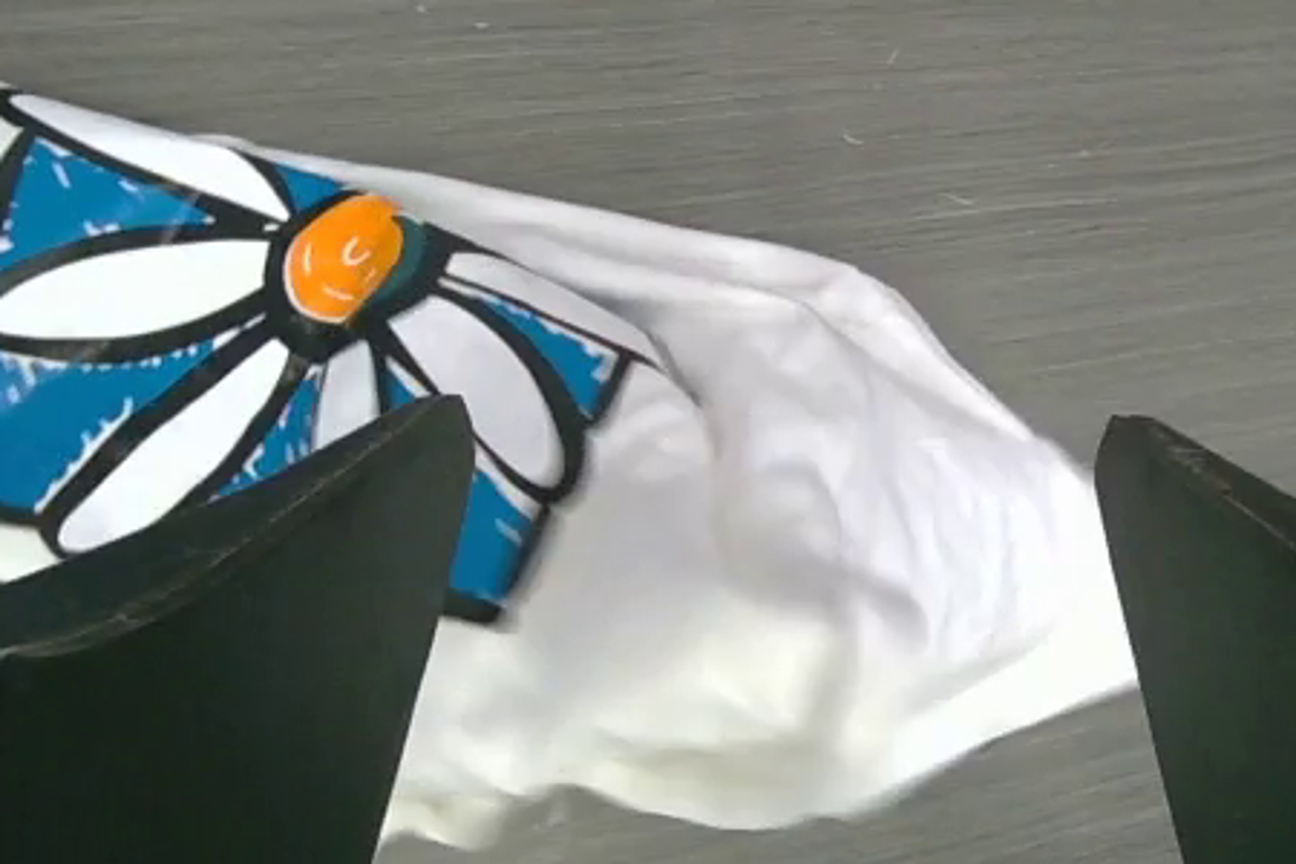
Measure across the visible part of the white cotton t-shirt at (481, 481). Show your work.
True size ≈ 20.1 cm
Endpoints: (409, 831), (539, 202)
Size in pixels = sqrt((539 - 409)^2 + (831 - 202)^2) = 642 px
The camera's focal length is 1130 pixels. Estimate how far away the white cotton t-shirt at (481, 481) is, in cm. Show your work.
Depth = focal length * true size / size in pixels = 1130 * 20.1 / 642 = 35.4 cm
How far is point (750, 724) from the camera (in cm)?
33.3
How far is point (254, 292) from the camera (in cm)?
34.0
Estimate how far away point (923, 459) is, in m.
0.38
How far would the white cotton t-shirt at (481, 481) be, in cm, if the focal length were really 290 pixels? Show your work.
Depth = focal length * true size / size in pixels = 290 * 20.1 / 642 = 9.1 cm
